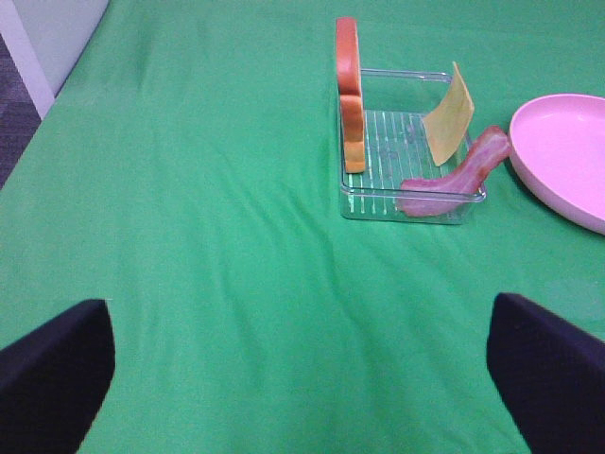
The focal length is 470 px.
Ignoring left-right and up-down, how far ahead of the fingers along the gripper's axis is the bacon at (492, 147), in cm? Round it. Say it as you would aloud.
thirty-two centimetres

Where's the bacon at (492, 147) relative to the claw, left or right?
right

